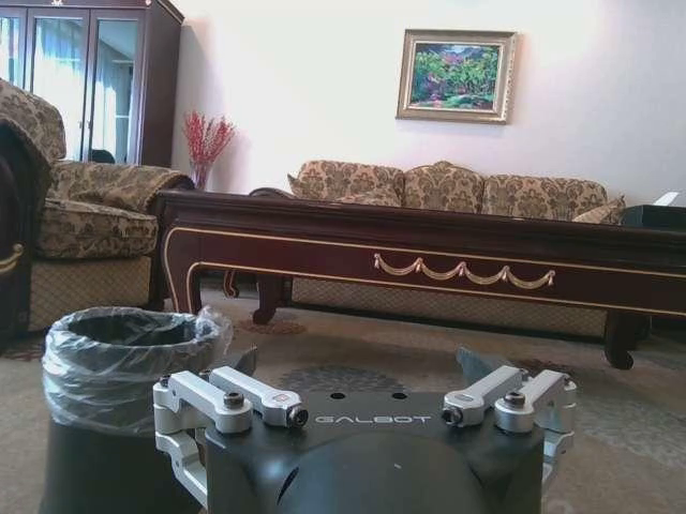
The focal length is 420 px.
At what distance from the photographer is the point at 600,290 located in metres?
1.034

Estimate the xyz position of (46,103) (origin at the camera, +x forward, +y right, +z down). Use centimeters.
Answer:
(194.2, -135.8, -73.2)

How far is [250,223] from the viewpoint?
1.163 metres

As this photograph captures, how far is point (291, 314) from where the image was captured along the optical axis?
2.189 metres

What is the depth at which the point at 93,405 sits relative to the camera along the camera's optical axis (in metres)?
0.513

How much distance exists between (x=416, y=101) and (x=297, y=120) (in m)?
0.915

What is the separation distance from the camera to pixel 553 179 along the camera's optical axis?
272.4 centimetres

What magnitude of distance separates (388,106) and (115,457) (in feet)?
9.958

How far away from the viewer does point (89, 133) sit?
3125mm

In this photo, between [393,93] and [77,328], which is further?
[393,93]

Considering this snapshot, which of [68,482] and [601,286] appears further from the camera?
[601,286]

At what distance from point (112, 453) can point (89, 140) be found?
324.5 centimetres

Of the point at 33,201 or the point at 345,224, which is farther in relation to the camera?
the point at 33,201

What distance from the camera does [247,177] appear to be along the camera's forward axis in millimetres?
3346

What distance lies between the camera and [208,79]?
11.035ft

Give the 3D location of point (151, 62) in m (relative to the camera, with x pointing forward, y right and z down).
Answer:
(3.041, -1.357, -1.443)

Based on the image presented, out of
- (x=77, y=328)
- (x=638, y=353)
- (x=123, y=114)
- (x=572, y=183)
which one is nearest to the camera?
(x=77, y=328)

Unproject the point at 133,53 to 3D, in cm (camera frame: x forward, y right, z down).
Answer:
(304.7, -149.4, -151.7)

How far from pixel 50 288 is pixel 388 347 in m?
1.208

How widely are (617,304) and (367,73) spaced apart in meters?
2.663

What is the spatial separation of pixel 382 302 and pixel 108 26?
2.841 m

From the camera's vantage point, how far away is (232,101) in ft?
10.953

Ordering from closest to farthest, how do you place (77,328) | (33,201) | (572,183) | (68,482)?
(68,482) → (77,328) → (33,201) → (572,183)
